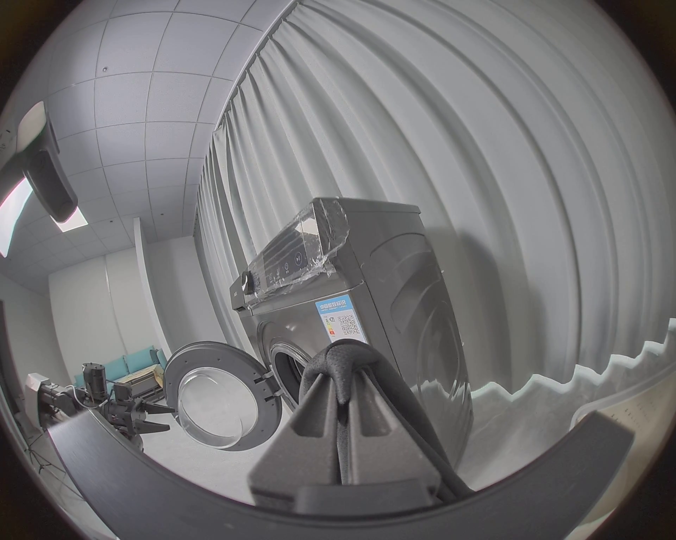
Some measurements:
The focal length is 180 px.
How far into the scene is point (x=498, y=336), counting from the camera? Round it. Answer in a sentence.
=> Point (x=498, y=336) sits about 21 in away.
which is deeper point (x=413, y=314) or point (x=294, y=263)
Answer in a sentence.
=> That would be point (x=413, y=314).
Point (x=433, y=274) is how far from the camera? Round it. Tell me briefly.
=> 17 in from the camera.
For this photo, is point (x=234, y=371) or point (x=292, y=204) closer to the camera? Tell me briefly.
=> Should be point (x=234, y=371).
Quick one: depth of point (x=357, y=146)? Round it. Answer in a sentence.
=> It's 30 in away.
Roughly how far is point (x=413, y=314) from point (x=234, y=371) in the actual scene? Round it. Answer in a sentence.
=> I'd say 23 in.
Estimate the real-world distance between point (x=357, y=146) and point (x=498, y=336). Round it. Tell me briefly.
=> About 39 in, straight-line.
